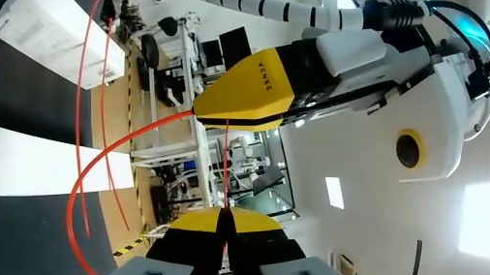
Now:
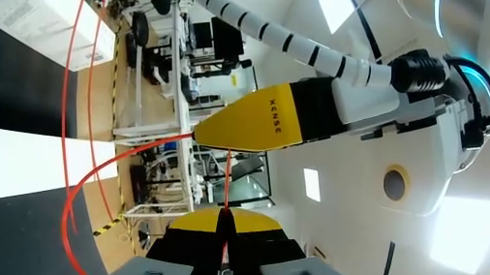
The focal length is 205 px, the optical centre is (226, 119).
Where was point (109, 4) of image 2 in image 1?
[117, 29]
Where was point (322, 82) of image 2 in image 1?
[308, 43]
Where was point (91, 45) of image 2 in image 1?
[102, 61]
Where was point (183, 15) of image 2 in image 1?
[191, 35]
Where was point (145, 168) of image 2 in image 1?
[166, 188]
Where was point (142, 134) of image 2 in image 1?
[160, 154]
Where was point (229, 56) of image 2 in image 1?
hidden
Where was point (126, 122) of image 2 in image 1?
[143, 144]
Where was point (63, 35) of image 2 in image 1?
[74, 52]
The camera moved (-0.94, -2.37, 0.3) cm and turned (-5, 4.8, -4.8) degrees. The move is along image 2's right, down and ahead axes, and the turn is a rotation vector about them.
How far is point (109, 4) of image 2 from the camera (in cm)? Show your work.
Same point in image 1: (117, 29)
Lens distortion: too large to triangulate
Depth ≈ 173.4 cm
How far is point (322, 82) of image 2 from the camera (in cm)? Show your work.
Same point in image 1: (308, 43)
Lens distortion: too large to triangulate
Depth ≈ 8.1 cm
